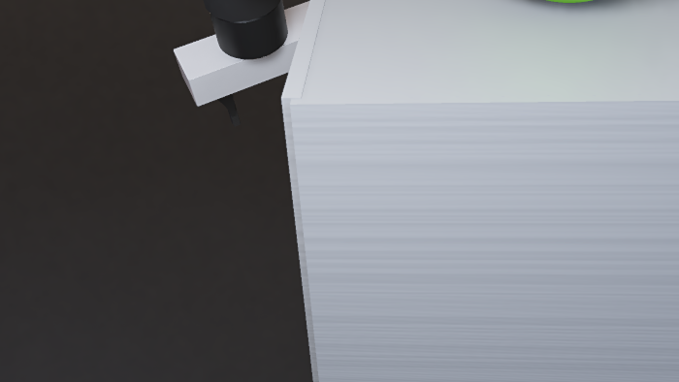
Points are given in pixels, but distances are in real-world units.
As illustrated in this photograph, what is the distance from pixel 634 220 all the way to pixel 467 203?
5.7 centimetres

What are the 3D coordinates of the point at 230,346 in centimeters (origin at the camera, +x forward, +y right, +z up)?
(90.3, -13.9, -19.8)

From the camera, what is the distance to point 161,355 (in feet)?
2.94

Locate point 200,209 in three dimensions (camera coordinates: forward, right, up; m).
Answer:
(1.148, -0.226, -0.031)

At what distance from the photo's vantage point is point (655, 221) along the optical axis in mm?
234

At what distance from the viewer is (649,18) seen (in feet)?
0.85

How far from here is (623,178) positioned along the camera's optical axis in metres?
0.23

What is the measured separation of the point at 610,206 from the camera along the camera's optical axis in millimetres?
232

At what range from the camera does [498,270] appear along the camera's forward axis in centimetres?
25.2

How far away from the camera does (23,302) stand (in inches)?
39.00

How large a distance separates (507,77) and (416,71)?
30 millimetres

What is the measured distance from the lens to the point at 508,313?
263 millimetres

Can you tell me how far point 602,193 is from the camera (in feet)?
0.75

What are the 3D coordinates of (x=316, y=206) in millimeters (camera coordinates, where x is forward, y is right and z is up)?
(240, -8, -5)
